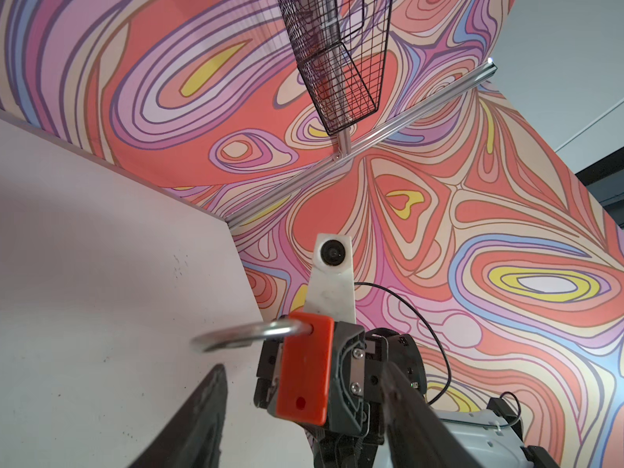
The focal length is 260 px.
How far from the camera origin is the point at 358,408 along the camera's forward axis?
173 mm

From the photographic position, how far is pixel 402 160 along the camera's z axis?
83.3cm

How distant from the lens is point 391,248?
0.786 meters

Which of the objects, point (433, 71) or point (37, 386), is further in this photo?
point (433, 71)

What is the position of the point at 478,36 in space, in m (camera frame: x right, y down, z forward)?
(0.449, -0.499, 0.714)

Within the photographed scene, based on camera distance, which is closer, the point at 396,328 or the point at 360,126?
the point at 396,328

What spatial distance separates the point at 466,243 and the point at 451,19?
0.522 metres

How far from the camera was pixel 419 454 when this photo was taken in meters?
0.065

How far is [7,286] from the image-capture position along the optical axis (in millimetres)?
246

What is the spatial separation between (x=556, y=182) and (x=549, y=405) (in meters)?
0.530

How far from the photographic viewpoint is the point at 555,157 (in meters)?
0.750

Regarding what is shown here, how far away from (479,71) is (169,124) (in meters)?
0.902

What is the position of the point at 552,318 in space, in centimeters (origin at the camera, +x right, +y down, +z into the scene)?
(59.7, 19.7, 67.5)

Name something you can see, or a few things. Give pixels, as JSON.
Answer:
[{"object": "silver shackle", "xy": [243, 334]}]

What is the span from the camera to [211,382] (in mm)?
82

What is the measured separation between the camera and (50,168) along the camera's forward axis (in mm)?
344

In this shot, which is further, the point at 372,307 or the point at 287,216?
the point at 287,216

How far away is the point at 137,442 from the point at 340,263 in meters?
0.307
